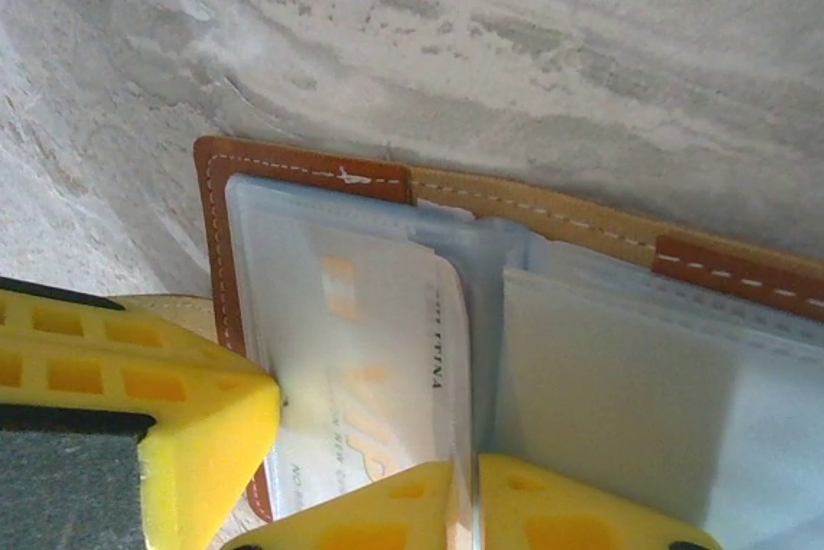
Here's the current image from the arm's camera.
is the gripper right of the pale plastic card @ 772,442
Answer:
no
